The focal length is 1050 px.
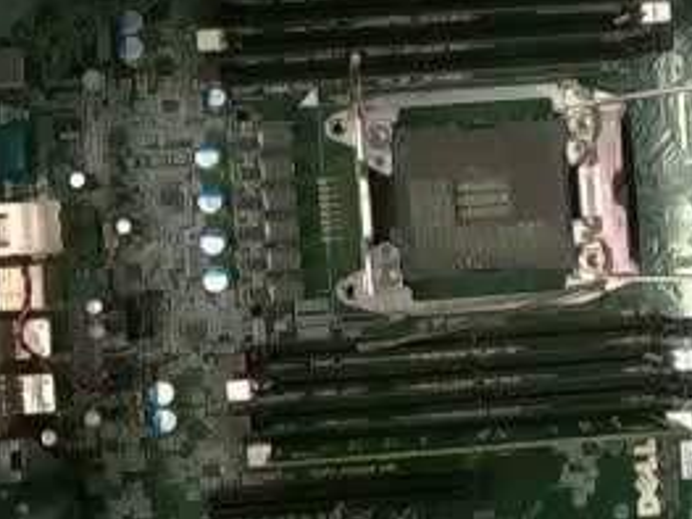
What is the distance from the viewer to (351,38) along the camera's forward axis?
13.65 inches

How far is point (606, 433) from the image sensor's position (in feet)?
1.13

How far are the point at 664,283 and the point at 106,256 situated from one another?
0.19 metres

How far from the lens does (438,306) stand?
0.35 metres

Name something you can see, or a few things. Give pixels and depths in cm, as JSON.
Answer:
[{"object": "cpu", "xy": [480, 191], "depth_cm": 35.1}]

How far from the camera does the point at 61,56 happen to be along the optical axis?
0.34 m

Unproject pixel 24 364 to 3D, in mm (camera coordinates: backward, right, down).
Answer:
(-333, -103, 33)

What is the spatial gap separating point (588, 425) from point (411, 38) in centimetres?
14.1

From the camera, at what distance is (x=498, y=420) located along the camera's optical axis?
1.146ft

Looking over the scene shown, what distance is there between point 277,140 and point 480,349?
97 millimetres

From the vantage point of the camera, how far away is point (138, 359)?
0.35m

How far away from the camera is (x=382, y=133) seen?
349 mm

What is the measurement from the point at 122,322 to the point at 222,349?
0.03 m

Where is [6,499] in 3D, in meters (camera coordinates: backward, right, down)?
(-0.318, -0.103, 0.073)

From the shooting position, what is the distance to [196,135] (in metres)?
0.35
